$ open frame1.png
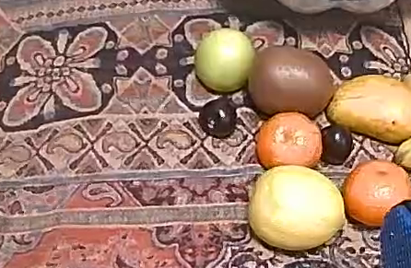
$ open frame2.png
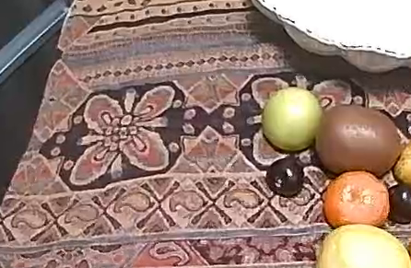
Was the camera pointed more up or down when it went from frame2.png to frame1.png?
Down.
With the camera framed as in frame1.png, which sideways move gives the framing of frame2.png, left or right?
Left.
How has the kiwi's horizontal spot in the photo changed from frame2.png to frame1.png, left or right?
Left.
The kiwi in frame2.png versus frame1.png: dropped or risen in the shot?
Dropped.
